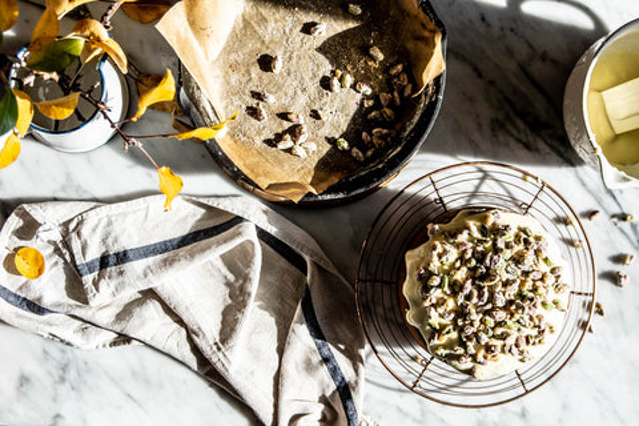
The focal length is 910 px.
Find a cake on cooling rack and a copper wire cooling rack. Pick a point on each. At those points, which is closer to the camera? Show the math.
Cake on cooling rack: pixel (486, 292), depth ≈ 90.4 cm
Copper wire cooling rack: pixel (406, 232), depth ≈ 104.7 cm
Comparison: 90.4 < 104.7
Closer to the camera: cake on cooling rack
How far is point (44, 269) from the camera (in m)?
1.022
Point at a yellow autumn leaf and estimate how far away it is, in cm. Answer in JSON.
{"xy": [204, 131], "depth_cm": 87.0}
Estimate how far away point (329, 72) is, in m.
0.996
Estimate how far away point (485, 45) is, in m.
1.029
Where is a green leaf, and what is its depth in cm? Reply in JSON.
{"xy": [55, 55], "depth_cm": 82.3}
